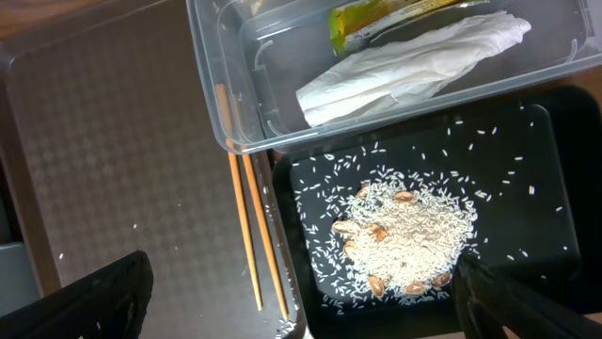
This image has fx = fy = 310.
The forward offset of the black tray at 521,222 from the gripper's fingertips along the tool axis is 6.6 in.
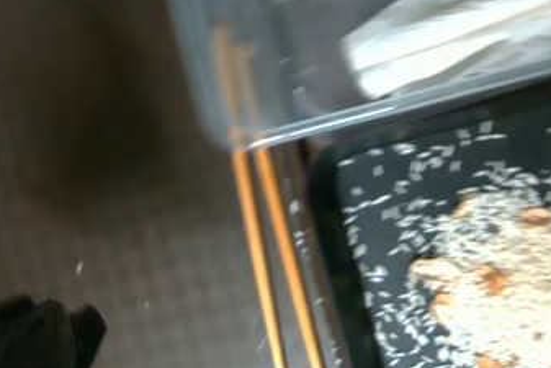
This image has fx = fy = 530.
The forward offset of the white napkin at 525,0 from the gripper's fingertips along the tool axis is 7.9 in.
